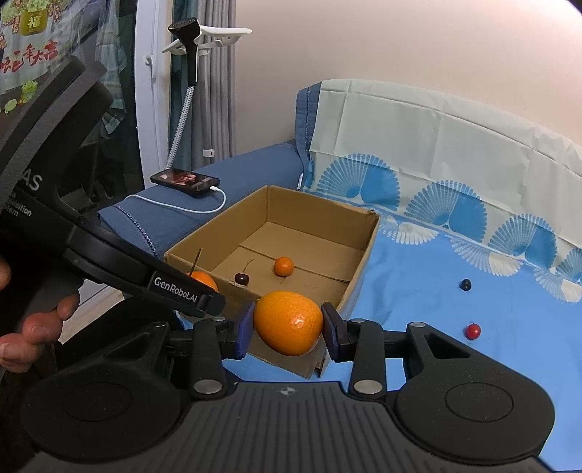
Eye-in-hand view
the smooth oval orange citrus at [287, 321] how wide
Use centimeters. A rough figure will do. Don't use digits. Three centimetres.
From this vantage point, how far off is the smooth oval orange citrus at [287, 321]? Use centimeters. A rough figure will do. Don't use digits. Twelve centimetres.
